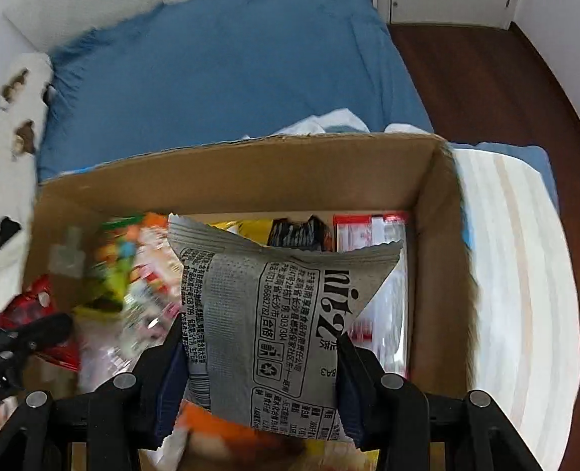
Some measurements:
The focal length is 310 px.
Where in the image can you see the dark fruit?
not found
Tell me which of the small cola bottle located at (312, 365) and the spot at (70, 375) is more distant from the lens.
no small cola bottle in view
Do you see a grey printed snack pouch anywhere?
yes
Can you tell me whether the spot at (359, 154) or the spot at (278, 266) is closer to the camera?
the spot at (278, 266)
From the viewpoint of this shot, is the spot at (195, 201) under 0.6m away?
yes
